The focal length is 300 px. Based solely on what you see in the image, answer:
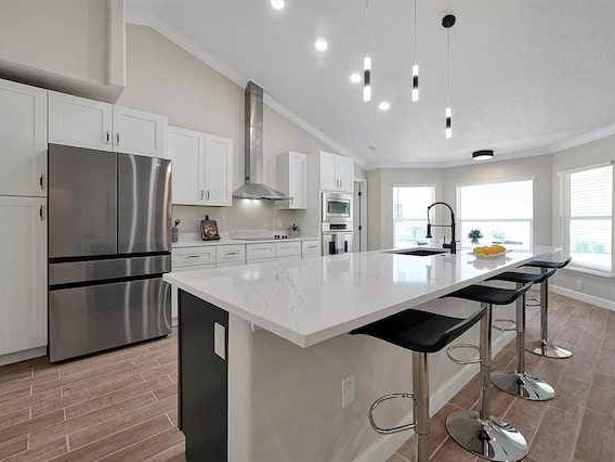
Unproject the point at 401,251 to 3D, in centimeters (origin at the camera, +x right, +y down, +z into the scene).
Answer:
(103, 22, 326)

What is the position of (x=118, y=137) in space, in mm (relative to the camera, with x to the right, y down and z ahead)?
(-1826, -908, 2977)

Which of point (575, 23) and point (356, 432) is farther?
point (575, 23)

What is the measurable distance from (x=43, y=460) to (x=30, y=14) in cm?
312

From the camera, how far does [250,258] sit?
393cm

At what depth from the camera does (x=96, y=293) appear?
2.70 meters

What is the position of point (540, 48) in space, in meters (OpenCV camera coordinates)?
(2.30, -1.80, 2.91)

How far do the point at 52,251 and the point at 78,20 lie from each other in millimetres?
1977

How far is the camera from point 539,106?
374 centimetres

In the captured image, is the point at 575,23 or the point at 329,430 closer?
the point at 329,430

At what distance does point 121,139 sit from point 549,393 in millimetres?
4160

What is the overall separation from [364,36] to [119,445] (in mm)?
4073

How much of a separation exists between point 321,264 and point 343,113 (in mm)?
3630

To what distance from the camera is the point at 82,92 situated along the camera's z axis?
290cm

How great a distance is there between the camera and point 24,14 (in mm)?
2430

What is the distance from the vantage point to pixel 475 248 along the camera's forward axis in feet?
7.62

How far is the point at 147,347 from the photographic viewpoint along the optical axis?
9.47 feet

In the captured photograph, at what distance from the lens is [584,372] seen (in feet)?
7.77

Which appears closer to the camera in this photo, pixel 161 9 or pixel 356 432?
pixel 356 432

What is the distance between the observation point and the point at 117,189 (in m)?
2.78

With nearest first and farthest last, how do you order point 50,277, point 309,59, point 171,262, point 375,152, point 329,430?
point 329,430
point 50,277
point 171,262
point 309,59
point 375,152

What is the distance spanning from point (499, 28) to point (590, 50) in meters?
0.89

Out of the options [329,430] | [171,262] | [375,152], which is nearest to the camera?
[329,430]
